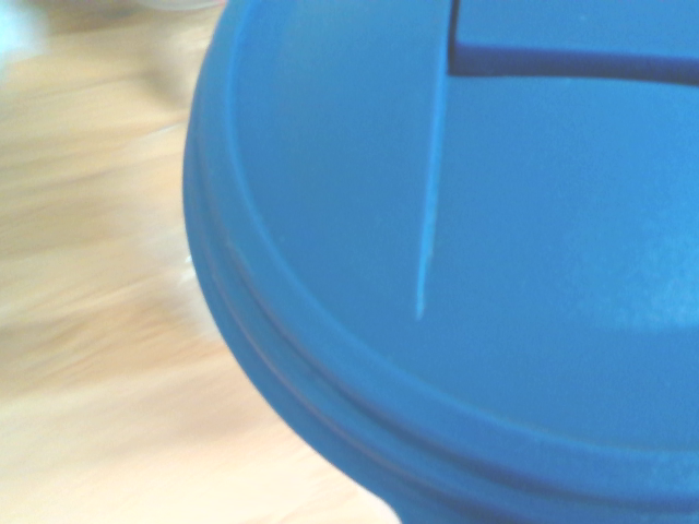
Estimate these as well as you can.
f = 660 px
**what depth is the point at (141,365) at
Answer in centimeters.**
41.1

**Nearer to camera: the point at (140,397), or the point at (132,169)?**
point at (140,397)

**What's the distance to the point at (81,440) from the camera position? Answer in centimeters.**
38.8

